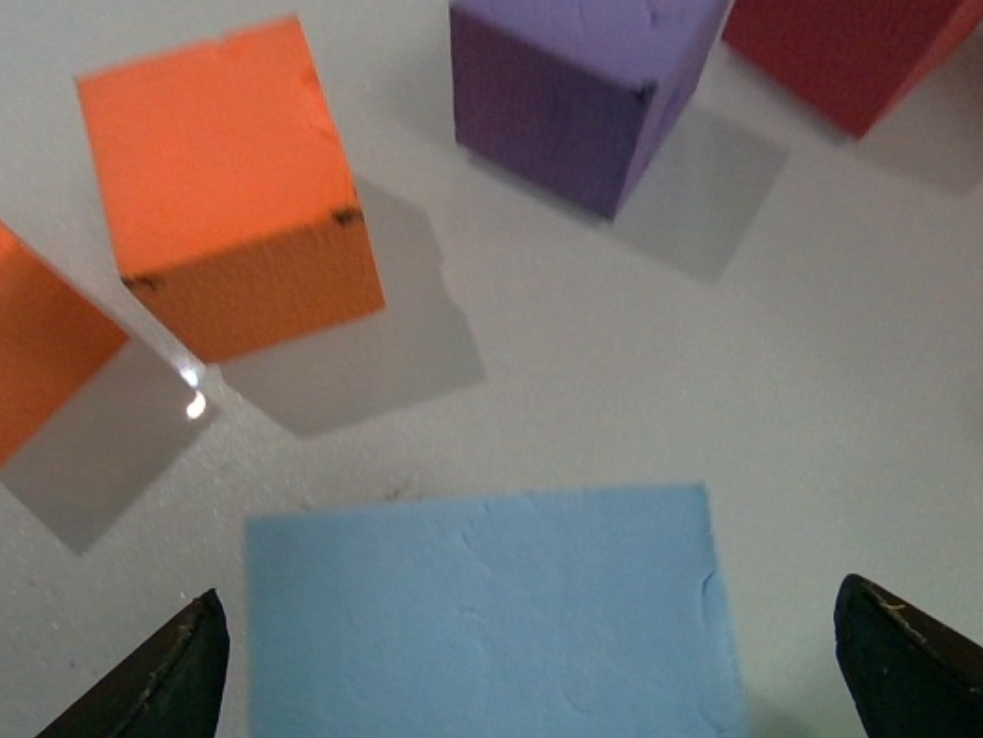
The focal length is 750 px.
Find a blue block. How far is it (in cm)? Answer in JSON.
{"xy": [494, 679], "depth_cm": 8.9}
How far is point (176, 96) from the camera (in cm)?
18.1
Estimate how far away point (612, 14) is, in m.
0.19
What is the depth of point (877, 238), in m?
0.24
